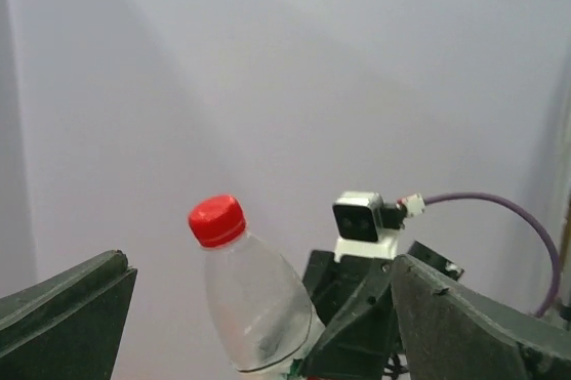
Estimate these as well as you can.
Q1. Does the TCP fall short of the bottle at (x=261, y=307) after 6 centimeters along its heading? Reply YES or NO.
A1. NO

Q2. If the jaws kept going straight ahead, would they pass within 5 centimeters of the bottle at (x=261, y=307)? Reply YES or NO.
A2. NO

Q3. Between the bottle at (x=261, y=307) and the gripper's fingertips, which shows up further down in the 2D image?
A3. the bottle at (x=261, y=307)

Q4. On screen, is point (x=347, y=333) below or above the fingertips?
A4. below

